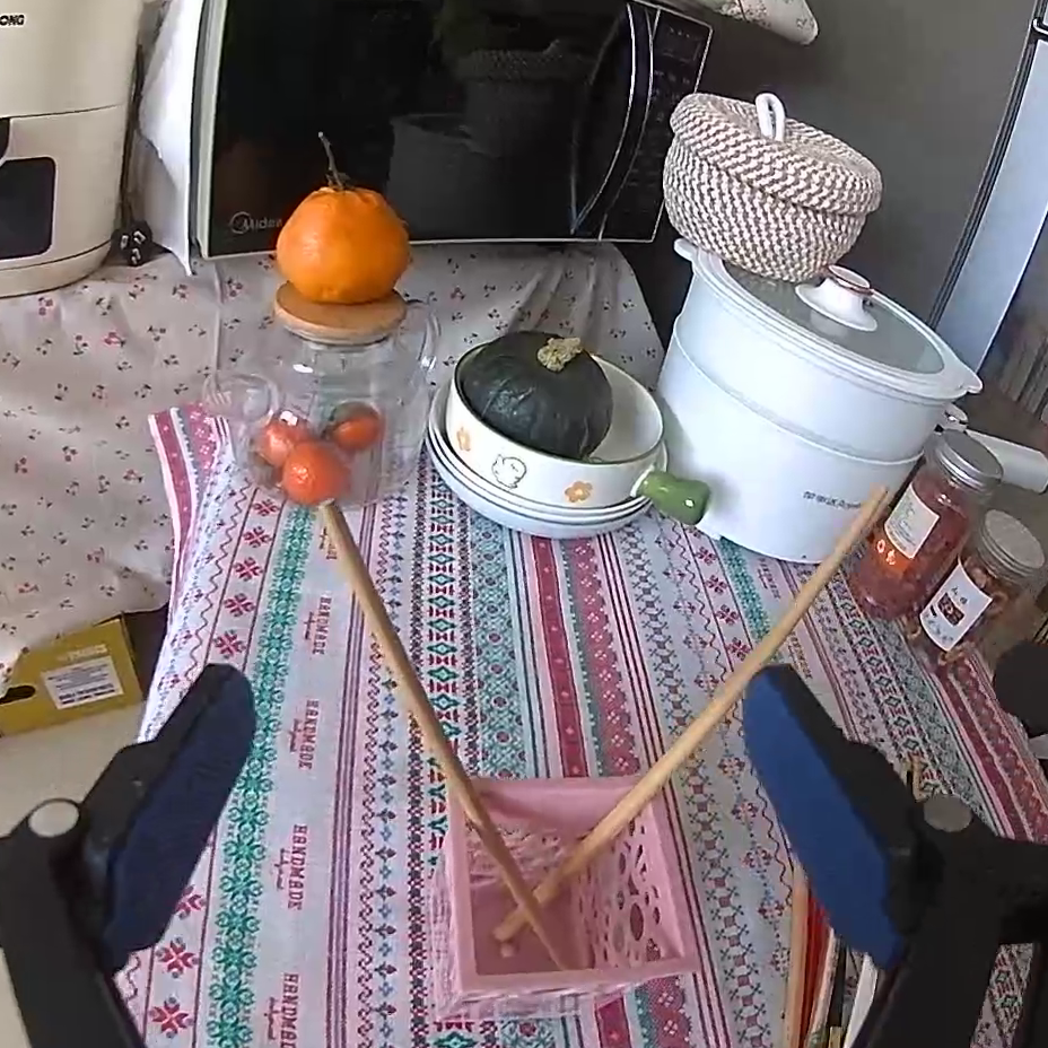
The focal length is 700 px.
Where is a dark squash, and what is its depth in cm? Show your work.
Pixel: (529, 386)
Opposite edges: (463, 360), (611, 415)
Span in pixels = √((611 − 463)² + (415 − 360)²) = 158 px
Real span ≈ 10.3 cm
Distance from the camera = focal length × real span / span in pixels = 700 × 10.3 / 158 = 45.6 cm
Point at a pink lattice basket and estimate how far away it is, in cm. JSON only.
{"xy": [623, 926], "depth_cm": 21.7}
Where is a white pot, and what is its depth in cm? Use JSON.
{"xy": [830, 360], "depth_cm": 38.1}
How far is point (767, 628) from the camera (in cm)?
44.0
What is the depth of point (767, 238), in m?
0.437
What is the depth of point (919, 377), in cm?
38.7
